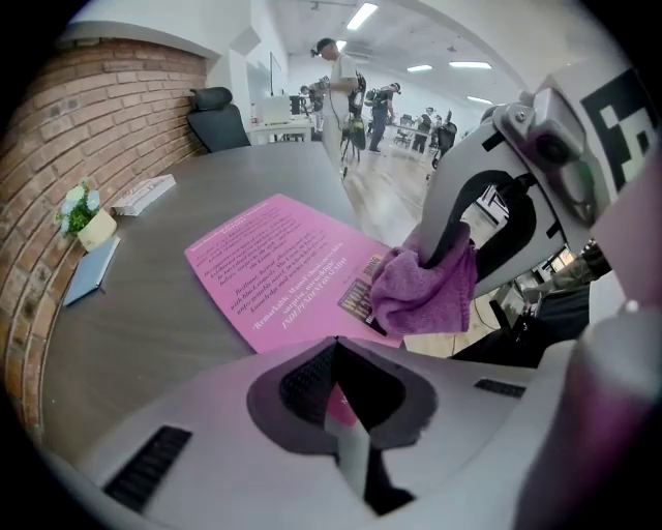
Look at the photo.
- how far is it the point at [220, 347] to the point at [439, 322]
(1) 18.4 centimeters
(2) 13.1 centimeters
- (1) 18.4 centimeters
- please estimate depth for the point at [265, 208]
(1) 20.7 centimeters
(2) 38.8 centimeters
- (1) 20.7 centimeters
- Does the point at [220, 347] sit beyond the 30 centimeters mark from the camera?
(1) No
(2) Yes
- (1) No
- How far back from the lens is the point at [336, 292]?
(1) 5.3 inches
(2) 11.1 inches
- (1) 5.3 inches
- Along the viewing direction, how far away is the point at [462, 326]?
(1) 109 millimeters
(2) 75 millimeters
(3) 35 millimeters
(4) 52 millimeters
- (2) 75 millimeters
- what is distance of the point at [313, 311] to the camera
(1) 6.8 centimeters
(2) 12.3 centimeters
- (2) 12.3 centimeters
